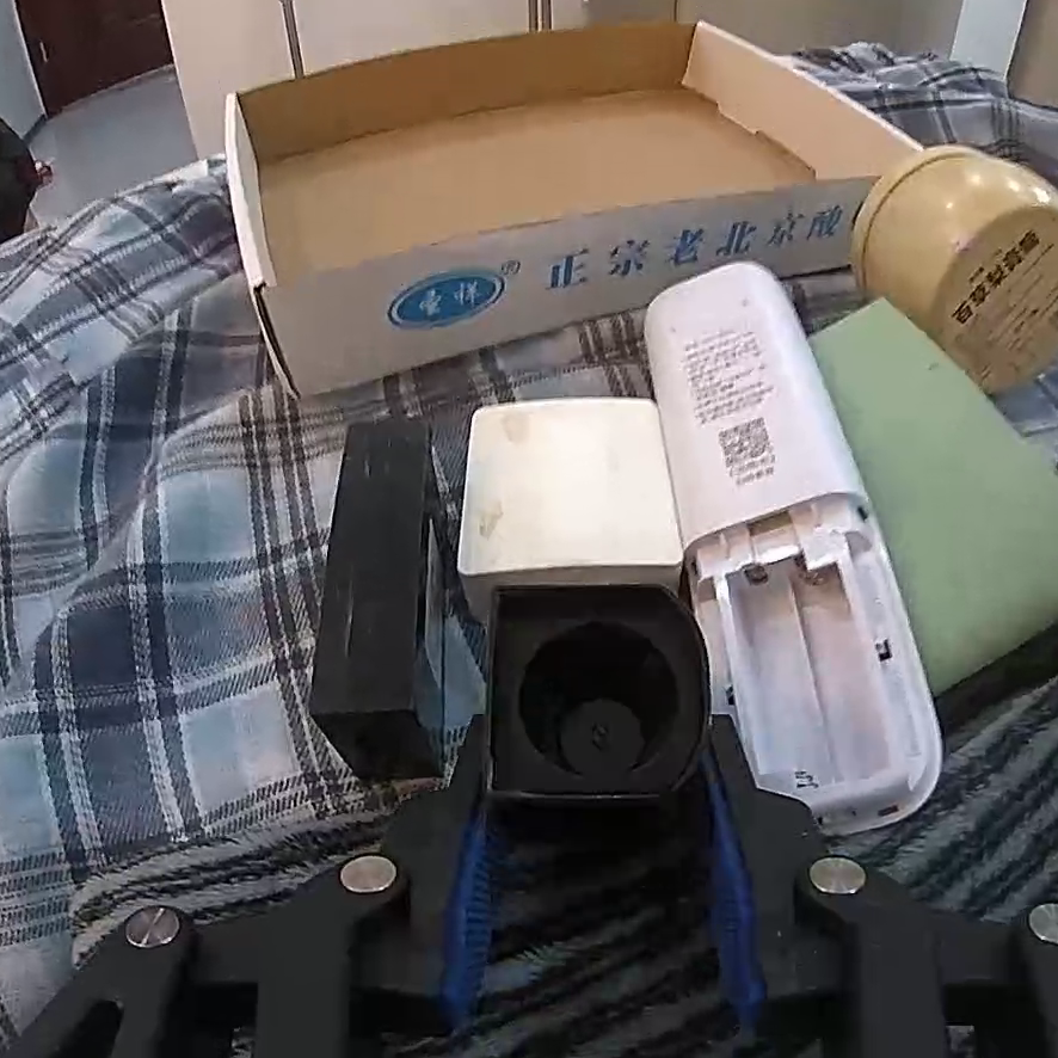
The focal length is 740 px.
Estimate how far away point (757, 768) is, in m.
0.12
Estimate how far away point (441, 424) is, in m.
0.19
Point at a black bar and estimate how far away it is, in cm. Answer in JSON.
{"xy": [376, 595], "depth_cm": 12.6}
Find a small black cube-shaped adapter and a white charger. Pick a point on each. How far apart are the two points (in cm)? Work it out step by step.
Small black cube-shaped adapter: at (597, 693), depth: about 11.0 cm
White charger: at (567, 487), depth: about 15.6 cm
Offset in the image plane: about 3.5 cm
Depth offset = 15.6 - 11.0 = 4.6 cm
Straight-line distance = sqrt(offset in the image plane^2 + depth offset^2) = sqrt(3.5^2 + 4.6^2) = 5.8 cm
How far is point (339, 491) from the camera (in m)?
0.14
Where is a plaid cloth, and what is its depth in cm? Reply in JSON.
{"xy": [6, 481], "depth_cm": 15.5}
